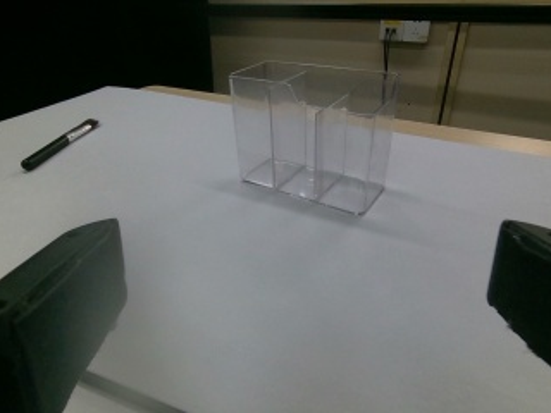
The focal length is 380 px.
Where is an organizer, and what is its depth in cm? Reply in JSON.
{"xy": [314, 110], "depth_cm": 27.7}
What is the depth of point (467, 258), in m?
0.255
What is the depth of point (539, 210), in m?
0.298
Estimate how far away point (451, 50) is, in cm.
132.4
